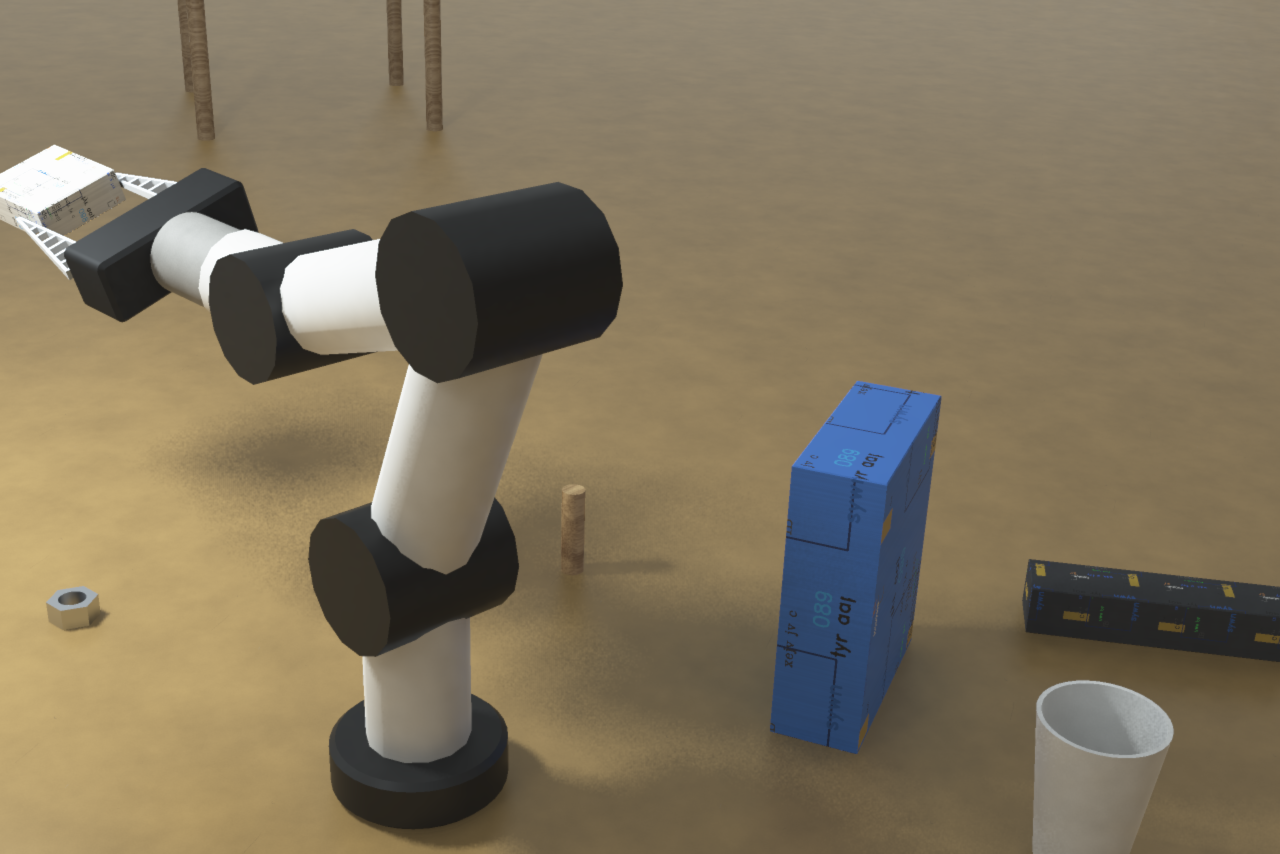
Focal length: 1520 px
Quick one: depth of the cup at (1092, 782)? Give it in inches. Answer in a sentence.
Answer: The distance from the camera to the cup at (1092, 782) is 34.2 inches.
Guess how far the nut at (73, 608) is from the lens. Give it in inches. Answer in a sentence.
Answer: The camera depth at the nut at (73, 608) is 44.3 inches.
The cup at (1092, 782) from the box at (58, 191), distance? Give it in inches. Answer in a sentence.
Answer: The vector from the cup at (1092, 782) to the box at (58, 191) has a length of 33.3 inches.
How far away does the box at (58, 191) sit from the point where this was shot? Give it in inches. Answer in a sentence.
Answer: From where the picture was taken, the box at (58, 191) is about 45.3 inches away.
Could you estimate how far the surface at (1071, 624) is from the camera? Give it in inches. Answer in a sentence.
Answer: Looking through the camera, the surface at (1071, 624) is about 45.7 inches away.
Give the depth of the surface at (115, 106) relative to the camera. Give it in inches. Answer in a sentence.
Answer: The surface at (115, 106) has a depth from the camera of 106.0 inches.
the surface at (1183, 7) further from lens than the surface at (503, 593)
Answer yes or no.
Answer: yes
